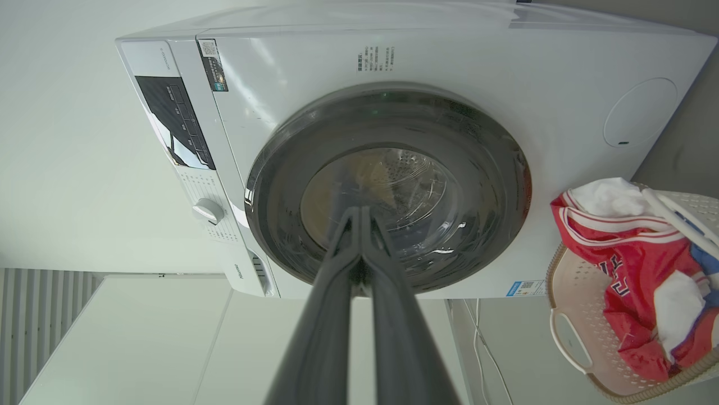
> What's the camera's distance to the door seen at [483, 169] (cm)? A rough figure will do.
42 cm
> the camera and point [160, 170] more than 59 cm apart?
Yes
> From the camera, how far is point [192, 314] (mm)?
1394 mm
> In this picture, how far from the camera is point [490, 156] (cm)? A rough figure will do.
40 cm
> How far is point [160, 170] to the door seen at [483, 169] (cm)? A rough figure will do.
121 cm
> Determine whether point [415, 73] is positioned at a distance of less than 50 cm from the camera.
Yes
